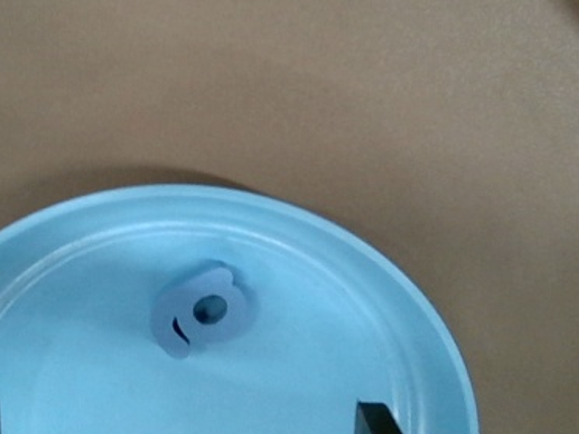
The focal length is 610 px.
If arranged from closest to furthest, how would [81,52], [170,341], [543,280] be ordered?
[81,52]
[170,341]
[543,280]

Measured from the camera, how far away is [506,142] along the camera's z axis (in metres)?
0.207

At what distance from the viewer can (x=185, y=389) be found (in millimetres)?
212

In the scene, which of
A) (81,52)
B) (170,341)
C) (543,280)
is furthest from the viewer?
(543,280)

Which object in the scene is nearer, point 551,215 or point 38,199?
point 38,199

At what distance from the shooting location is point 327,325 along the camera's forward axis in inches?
8.27

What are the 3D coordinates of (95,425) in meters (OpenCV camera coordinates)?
(-0.070, 0.075, 0.211)

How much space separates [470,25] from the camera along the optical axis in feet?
0.636

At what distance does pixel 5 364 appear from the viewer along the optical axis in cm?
19.8

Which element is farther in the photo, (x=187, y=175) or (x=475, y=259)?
(x=475, y=259)

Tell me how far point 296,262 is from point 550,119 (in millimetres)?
95

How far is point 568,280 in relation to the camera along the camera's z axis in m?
0.224

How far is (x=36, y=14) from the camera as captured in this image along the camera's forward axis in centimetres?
17.4

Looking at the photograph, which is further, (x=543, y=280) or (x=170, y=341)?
(x=543, y=280)

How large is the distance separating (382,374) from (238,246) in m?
0.069

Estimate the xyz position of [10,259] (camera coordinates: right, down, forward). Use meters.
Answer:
(-0.086, 0.013, 0.177)

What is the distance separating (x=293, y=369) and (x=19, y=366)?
95 mm

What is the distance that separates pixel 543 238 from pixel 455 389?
0.201 feet

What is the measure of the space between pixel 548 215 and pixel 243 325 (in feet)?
0.362

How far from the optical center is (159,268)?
0.197 m

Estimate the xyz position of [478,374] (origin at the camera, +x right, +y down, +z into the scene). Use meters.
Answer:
(0.068, 0.057, 0.230)

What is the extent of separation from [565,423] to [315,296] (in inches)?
4.48

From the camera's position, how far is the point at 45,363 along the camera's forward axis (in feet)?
0.662
